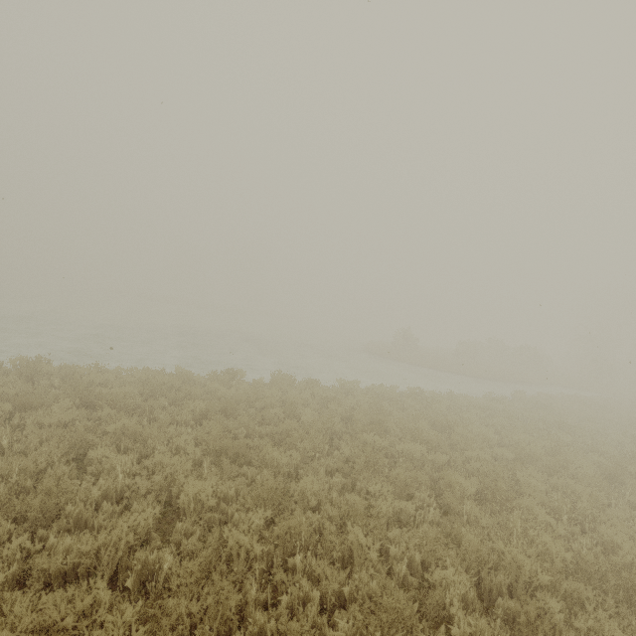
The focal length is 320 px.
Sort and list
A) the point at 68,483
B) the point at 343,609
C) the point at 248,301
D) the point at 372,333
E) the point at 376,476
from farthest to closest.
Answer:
1. the point at 248,301
2. the point at 372,333
3. the point at 376,476
4. the point at 68,483
5. the point at 343,609

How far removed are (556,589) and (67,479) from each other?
24.3ft

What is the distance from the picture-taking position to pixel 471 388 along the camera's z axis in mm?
21203

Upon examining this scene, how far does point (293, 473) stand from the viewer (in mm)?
6551

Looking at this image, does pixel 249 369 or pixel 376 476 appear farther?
pixel 249 369

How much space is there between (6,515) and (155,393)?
18.2ft

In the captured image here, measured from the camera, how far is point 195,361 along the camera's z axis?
16.5 metres

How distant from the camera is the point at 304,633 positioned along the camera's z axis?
3320mm

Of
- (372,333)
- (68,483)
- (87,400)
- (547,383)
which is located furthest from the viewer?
(372,333)

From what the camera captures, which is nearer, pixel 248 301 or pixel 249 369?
pixel 249 369

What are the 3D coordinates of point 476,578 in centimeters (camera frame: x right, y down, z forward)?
(217, 356, 434)

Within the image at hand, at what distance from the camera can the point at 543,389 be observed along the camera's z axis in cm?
2498

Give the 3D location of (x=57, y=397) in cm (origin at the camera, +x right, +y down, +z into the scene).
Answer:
(-645, 195, 786)

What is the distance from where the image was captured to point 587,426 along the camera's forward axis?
13.8 metres

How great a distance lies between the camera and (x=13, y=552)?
369 centimetres

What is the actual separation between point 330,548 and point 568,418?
14.0 metres

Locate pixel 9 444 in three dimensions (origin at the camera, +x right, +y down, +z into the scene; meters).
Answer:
(-5.72, 2.35, 5.89)

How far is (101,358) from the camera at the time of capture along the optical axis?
1434 cm

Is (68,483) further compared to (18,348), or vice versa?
(18,348)

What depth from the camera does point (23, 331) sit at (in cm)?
1733

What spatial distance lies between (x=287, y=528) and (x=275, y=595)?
811mm

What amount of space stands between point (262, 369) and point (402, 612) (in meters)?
14.3
